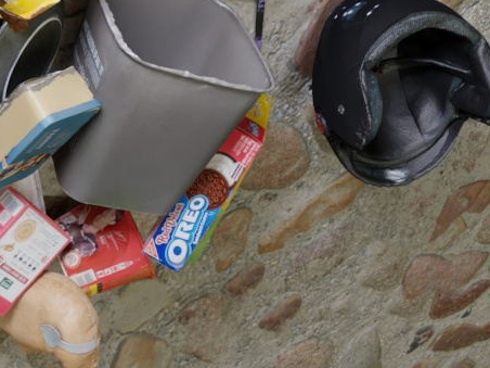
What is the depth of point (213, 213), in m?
1.288
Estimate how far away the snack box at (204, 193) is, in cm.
121.7
